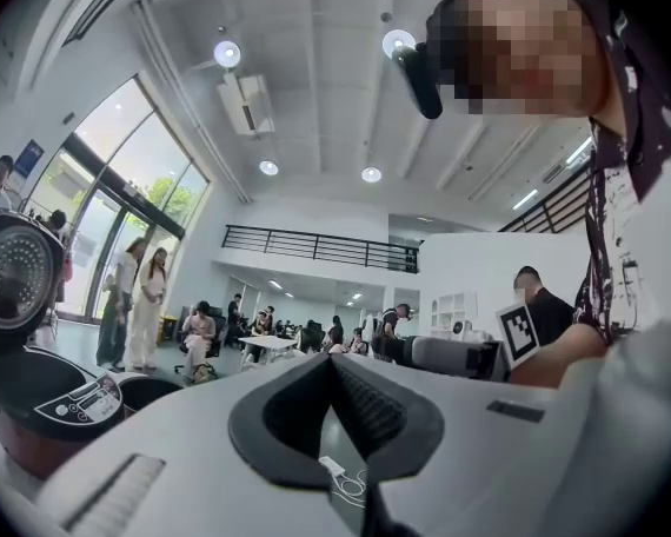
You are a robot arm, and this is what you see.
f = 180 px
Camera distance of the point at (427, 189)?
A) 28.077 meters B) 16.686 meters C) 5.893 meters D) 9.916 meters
C
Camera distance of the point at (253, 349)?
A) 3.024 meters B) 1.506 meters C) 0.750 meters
A
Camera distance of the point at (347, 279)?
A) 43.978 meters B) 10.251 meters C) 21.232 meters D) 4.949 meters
D
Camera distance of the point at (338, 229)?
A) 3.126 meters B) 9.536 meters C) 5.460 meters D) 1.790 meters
C
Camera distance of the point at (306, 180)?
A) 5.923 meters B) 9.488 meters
A
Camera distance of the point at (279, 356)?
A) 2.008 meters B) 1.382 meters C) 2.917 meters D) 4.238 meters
C
